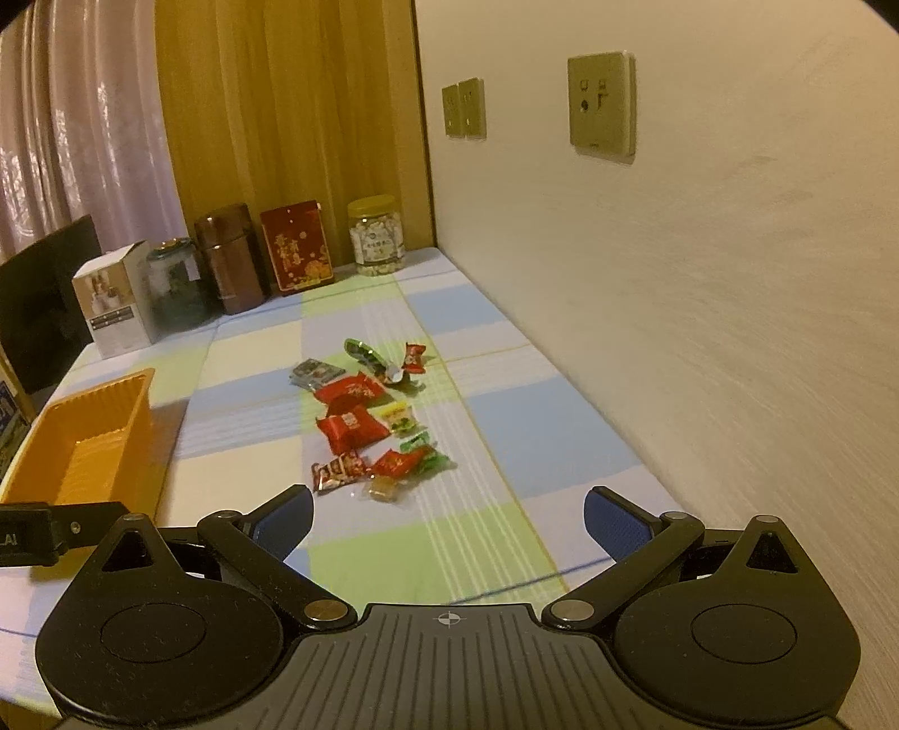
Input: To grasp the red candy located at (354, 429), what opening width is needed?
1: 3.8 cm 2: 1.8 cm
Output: 1: 3.8 cm
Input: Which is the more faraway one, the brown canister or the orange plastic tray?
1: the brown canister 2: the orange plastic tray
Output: 1: the brown canister
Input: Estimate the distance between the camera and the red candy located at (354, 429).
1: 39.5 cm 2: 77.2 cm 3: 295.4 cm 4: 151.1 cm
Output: 1: 39.5 cm
